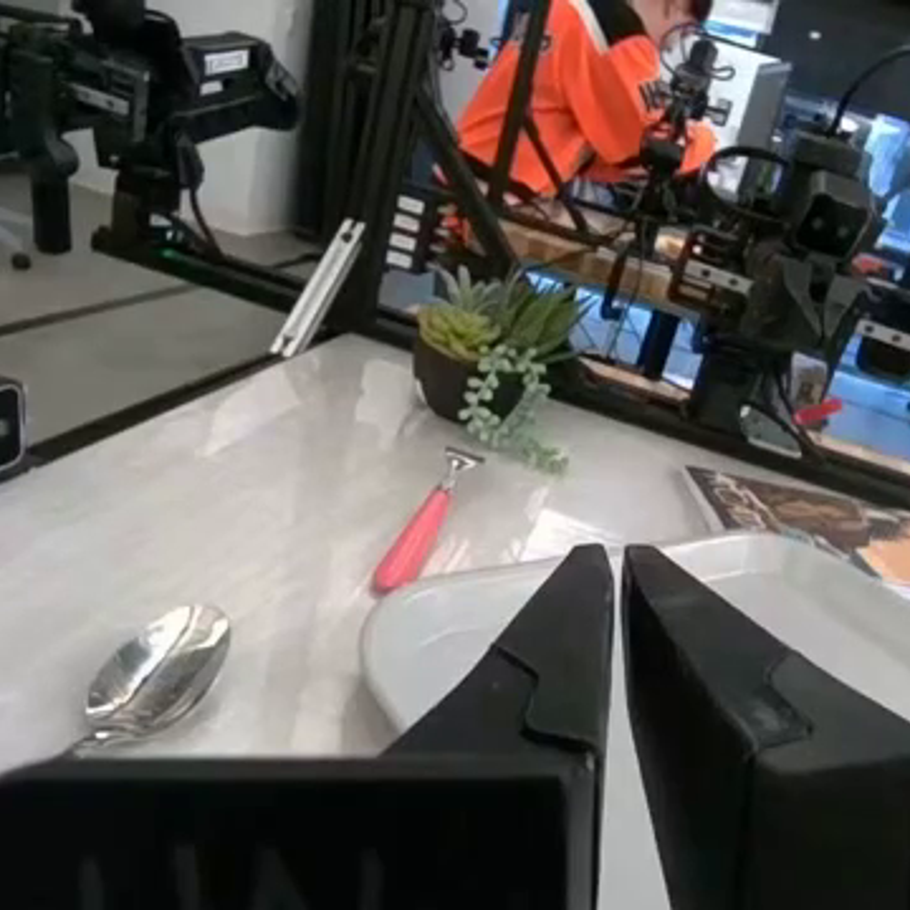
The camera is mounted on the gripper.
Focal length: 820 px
1. Checking alignment with the spoon @ (157,678): does the arm go left or right?
left
2. How much approach distance remains between the fingertips and the spoon @ (157,678)?
approximately 150 millimetres
3. Looking at the wrist camera feed, what's the up/down separation between the spoon @ (157,678) and the gripper's pointing line?
down by 122 millimetres
